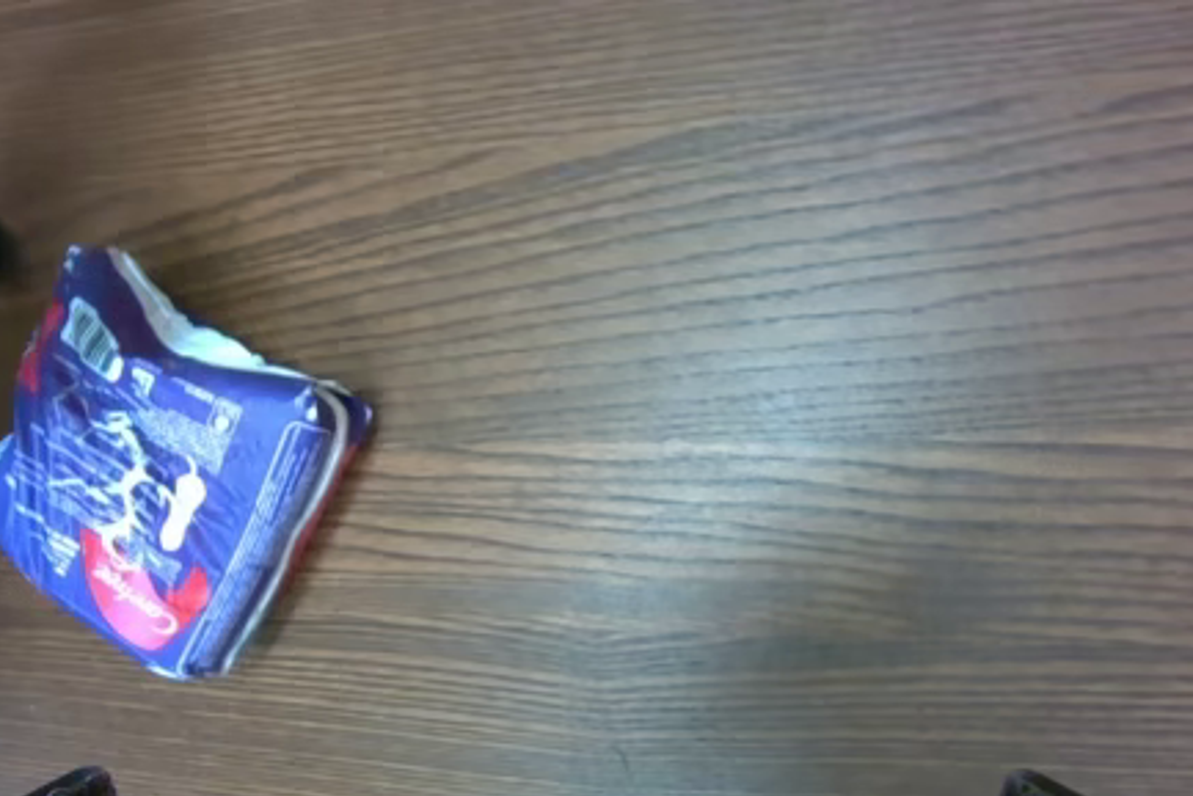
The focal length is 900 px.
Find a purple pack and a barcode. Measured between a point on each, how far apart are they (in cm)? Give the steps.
Purple pack: pixel (152, 486), depth ≈ 33.2 cm
Barcode: pixel (92, 340), depth ≈ 33.6 cm
Offset in the image plane ≈ 6.1 cm
Depth offset = 33.6 - 33.2 = 0.4 cm
Straight-line distance = √(offset in the image plane² + depth offset²) = √(6.1² + 0.4²) = 6.1 cm
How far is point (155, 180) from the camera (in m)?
0.403
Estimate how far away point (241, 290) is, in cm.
39.1
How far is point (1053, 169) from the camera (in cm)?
31.2
